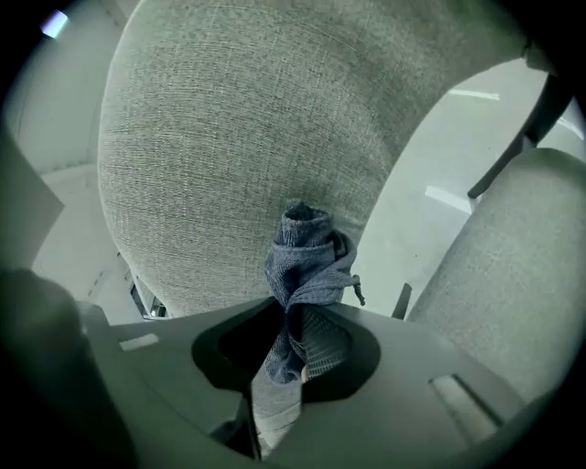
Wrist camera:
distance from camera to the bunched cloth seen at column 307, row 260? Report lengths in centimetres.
9.7 cm
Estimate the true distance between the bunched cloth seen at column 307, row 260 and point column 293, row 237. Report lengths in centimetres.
1.9 cm
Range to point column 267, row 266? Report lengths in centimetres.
10.3 cm
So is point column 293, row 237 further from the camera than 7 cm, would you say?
Yes
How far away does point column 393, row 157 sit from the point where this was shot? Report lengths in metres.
0.098 m
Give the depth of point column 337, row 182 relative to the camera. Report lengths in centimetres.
10.1 cm
